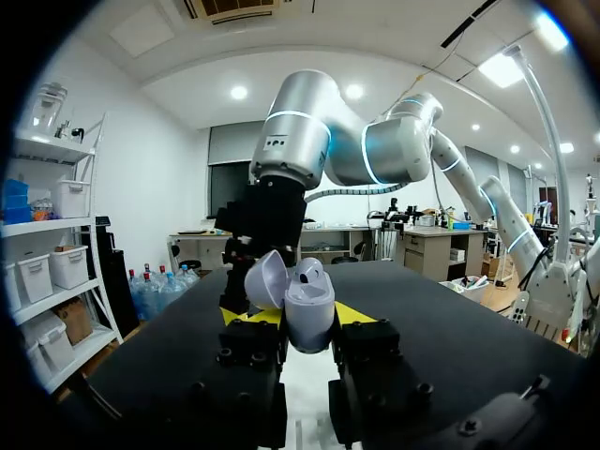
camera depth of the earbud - 11.0 cm
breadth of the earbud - 1.6 cm
